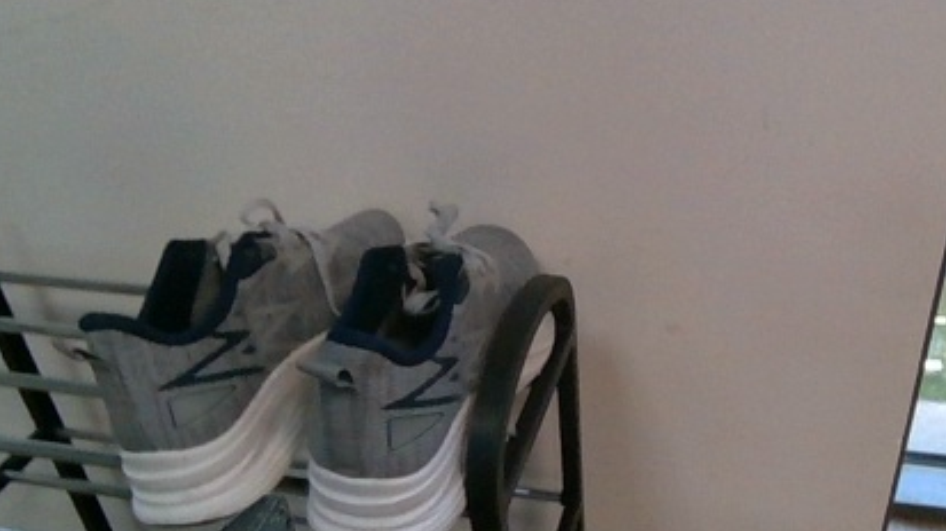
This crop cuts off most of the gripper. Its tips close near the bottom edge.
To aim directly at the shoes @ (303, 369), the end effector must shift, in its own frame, down.
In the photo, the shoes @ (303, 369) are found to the left of the gripper.
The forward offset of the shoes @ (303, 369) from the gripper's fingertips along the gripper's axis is 264 mm.
